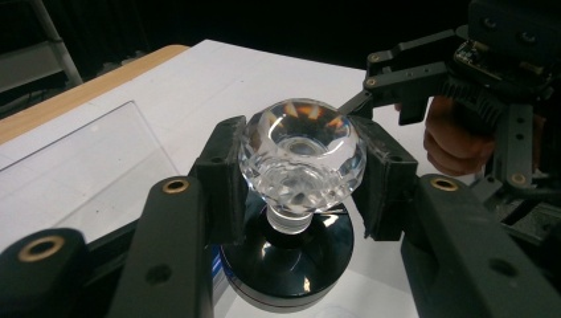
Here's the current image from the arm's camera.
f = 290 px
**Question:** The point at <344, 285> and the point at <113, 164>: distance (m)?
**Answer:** around 0.201 m

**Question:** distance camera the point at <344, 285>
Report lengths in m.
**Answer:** around 0.213 m

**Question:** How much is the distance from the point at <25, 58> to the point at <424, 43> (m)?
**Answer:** around 1.817 m

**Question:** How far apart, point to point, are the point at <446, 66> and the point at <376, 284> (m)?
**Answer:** around 0.157 m

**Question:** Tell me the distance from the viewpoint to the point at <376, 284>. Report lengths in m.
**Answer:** around 0.214 m

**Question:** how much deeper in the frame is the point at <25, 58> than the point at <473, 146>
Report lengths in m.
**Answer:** around 1.177 m

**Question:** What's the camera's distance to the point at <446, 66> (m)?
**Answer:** around 0.173 m

